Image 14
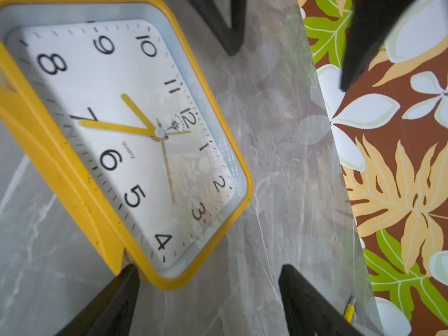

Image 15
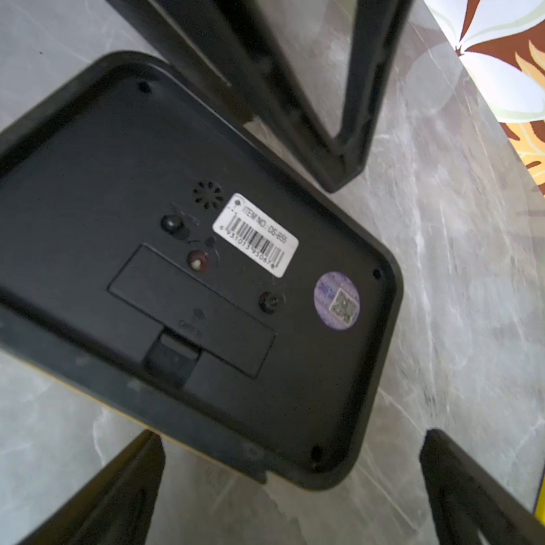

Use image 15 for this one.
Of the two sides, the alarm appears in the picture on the left.
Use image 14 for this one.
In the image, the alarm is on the left.
